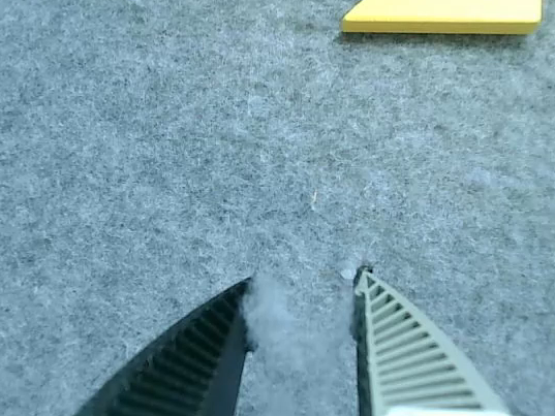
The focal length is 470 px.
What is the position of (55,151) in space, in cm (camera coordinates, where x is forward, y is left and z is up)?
(18.5, 8.7, 2.2)

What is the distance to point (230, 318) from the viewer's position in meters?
0.120

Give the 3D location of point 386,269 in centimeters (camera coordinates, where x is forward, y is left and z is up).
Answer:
(16.4, -3.8, -2.2)

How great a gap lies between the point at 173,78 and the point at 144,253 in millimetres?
68

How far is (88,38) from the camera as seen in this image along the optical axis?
190 millimetres

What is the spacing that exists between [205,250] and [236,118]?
0.168 ft

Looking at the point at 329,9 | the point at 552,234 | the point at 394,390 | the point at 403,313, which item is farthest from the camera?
the point at 329,9

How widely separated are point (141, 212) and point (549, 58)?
0.520 ft

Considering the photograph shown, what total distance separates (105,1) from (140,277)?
0.364 feet

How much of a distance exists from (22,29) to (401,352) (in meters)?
0.191

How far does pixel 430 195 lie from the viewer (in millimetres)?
165

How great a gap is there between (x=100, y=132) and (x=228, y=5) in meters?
0.070

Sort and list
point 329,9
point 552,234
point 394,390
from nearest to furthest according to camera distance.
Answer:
point 394,390 → point 552,234 → point 329,9

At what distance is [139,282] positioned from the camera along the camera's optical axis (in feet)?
0.571

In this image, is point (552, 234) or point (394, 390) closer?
point (394, 390)

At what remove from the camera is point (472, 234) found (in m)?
0.162

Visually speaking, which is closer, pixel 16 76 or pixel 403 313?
pixel 403 313

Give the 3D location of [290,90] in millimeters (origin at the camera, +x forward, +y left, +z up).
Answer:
(177, -5, 44)

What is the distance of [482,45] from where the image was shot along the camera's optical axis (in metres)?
0.170

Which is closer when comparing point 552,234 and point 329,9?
point 552,234

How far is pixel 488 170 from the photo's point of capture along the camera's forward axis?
16.4cm

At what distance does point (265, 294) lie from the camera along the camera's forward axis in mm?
168

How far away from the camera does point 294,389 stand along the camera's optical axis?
0.532ft
